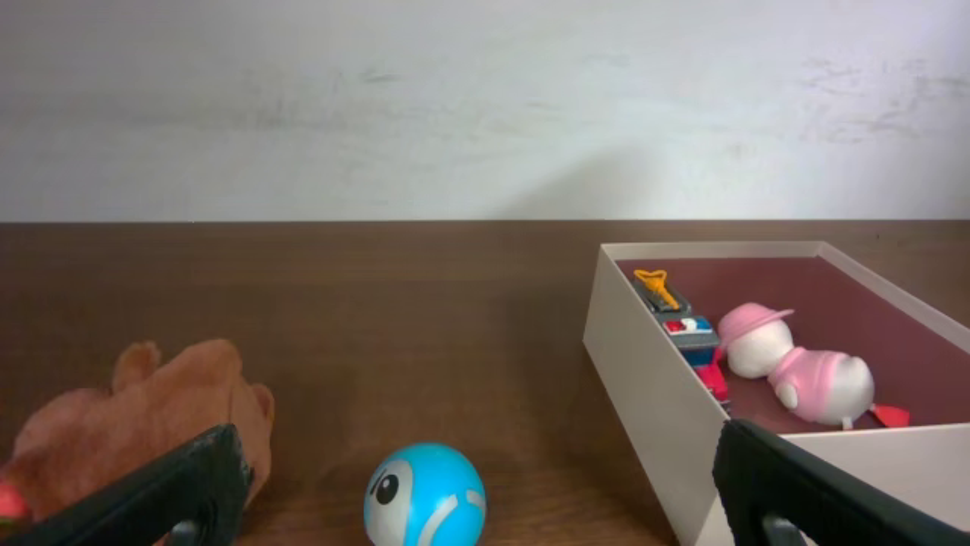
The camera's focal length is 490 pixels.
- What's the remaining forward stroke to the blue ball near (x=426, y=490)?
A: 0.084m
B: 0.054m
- A
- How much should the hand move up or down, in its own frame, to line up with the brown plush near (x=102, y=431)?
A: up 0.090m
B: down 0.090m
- B
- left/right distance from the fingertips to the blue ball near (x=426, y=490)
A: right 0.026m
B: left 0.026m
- B
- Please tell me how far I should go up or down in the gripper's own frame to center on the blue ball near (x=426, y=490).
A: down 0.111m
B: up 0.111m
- A
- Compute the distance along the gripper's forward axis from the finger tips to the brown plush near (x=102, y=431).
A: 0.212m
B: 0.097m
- B
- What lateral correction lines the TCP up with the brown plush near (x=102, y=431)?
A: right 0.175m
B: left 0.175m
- B
